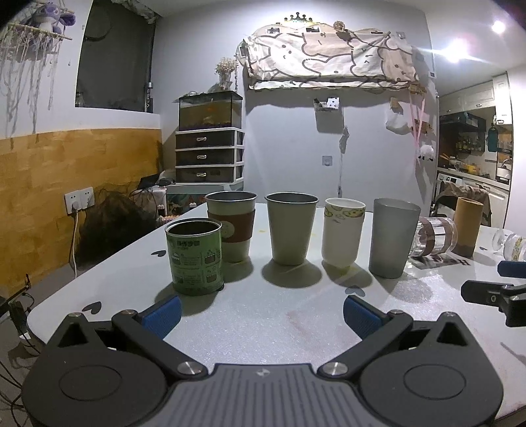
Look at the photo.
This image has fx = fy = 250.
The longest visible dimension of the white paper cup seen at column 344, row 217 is 11.2 centimetres.
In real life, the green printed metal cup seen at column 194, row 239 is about 10.4 centimetres long.
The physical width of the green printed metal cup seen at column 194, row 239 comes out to 6.7 centimetres.
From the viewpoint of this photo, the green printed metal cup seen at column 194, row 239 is 27.9 centimetres away.
